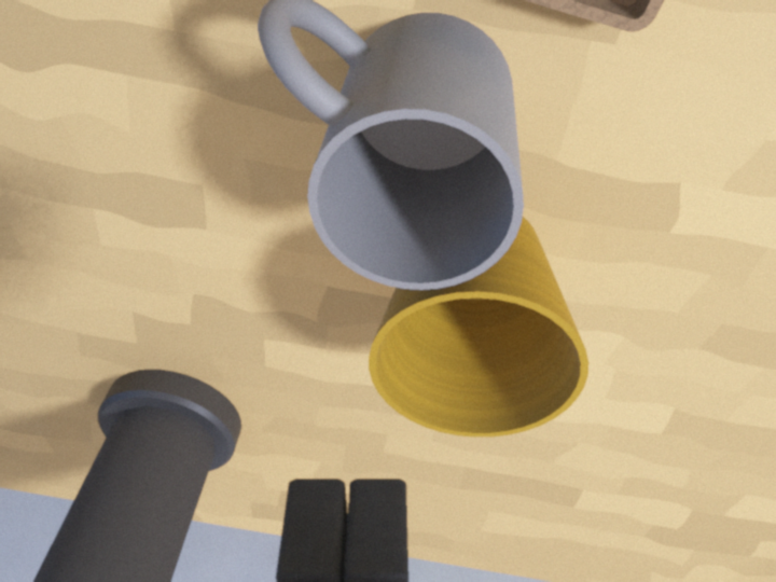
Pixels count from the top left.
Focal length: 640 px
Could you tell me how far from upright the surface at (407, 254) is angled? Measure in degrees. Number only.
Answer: 0
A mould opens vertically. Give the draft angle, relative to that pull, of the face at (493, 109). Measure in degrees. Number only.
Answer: 0
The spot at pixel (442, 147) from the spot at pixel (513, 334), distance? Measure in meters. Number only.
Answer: 0.096
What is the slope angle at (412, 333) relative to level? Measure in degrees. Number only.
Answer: 80
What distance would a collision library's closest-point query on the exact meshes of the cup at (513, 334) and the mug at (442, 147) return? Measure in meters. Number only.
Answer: 0.006
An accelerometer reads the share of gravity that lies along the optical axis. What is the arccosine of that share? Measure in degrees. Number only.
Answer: 42
